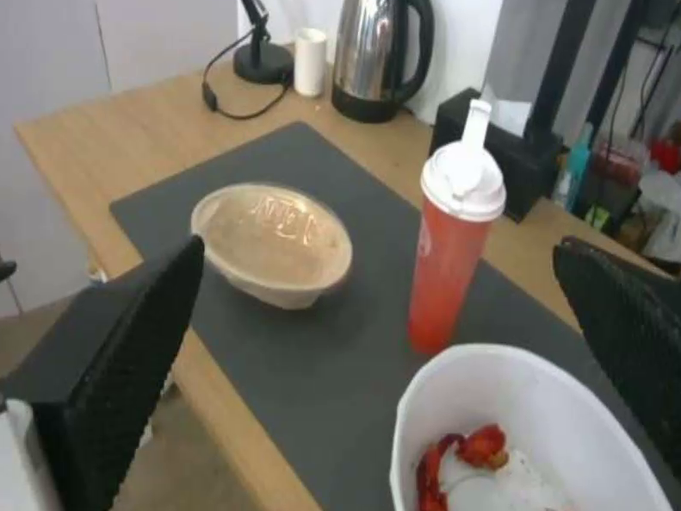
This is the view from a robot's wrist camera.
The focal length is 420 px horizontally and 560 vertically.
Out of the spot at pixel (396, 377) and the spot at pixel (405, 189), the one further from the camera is the spot at pixel (405, 189).
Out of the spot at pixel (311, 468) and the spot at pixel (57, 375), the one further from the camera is the spot at pixel (311, 468).
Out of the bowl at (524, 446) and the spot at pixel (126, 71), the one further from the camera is the spot at pixel (126, 71).
